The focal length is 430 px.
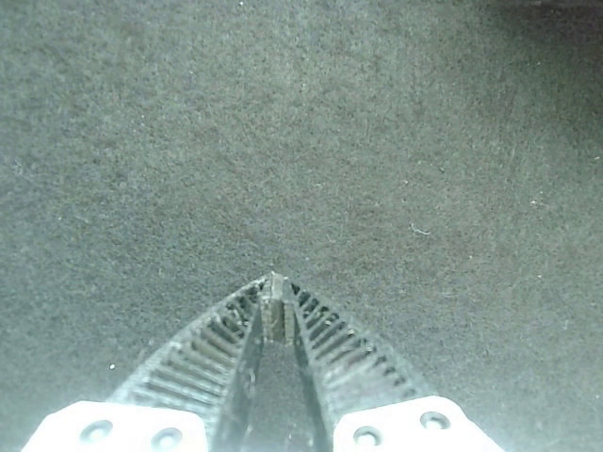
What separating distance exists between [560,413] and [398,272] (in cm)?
7.2

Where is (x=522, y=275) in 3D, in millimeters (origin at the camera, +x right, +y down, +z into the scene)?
(78, 19, 150)

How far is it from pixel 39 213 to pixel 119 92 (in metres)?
0.050

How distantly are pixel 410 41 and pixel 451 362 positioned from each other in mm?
116

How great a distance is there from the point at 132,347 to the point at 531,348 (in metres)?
0.135

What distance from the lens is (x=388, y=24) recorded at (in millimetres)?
160

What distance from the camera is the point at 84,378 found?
0.141 metres

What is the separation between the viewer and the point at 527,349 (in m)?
0.147

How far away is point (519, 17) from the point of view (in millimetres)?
162

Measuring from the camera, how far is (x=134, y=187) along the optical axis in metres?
0.149

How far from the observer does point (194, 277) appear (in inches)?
5.75

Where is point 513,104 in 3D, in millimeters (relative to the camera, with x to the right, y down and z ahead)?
(79, -43, 158)

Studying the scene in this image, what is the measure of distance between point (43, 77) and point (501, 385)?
192 mm

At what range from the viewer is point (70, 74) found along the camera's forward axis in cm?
15.3

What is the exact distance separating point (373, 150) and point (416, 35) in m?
0.047

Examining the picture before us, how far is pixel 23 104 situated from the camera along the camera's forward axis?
151mm

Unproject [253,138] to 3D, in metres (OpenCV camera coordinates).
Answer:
(-0.016, -0.029, 0.152)

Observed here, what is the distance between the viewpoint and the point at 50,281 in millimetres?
144
